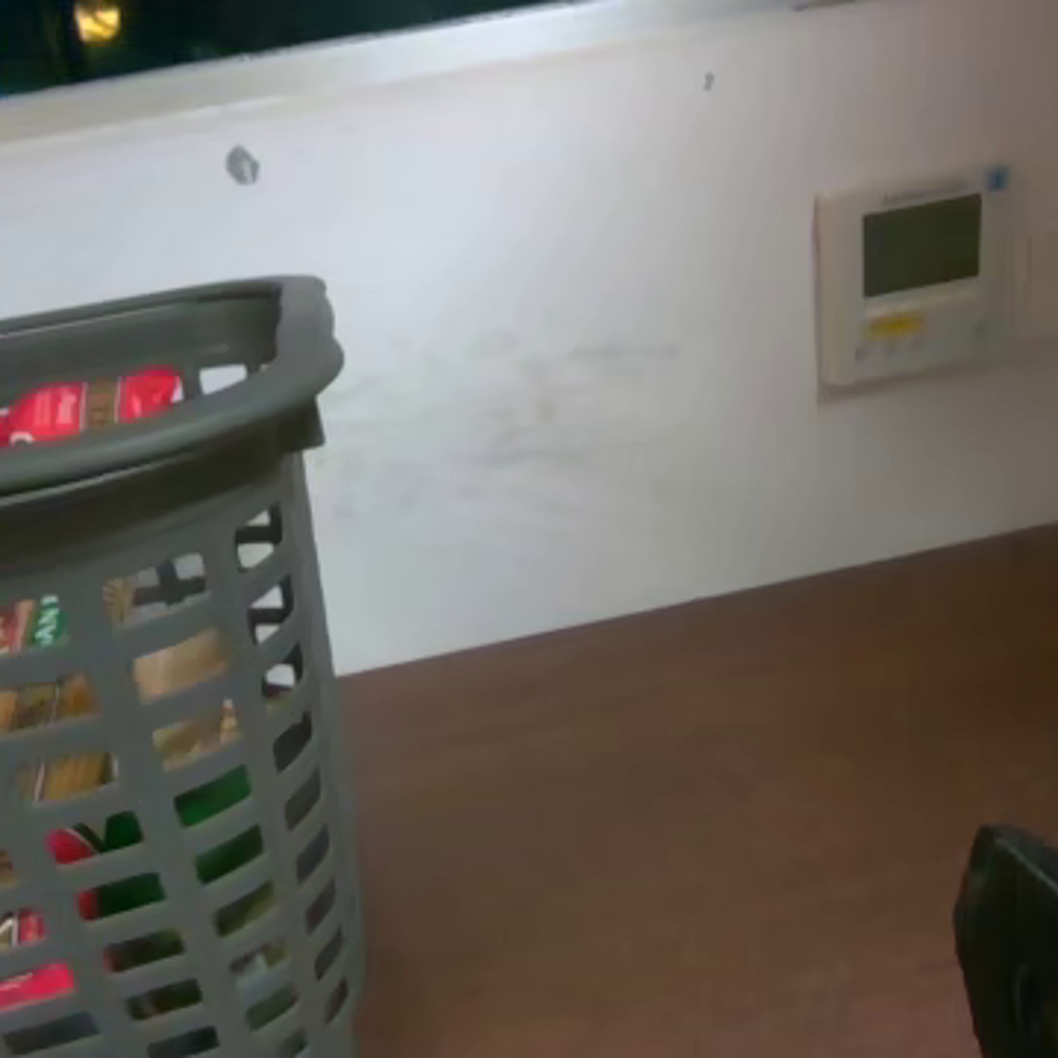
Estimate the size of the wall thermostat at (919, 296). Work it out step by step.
Actual size ≈ 12.3 cm
Edge pixels: (901, 183), (932, 369)
Size in the image = √((932 - 901)² + (369 - 183)²) = 189 px
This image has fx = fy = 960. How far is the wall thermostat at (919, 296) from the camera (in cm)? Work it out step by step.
Distance = focal length · actual size / size in the image = 960 · 12.3 / 189 = 62.5 cm
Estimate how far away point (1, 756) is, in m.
0.241
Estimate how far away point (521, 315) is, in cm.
58.9
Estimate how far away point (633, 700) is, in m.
0.577
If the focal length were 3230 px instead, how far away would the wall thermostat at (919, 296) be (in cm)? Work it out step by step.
Distance = focal length · actual size / size in the image = 3230 · 12.3 / 189 = 210.2 cm
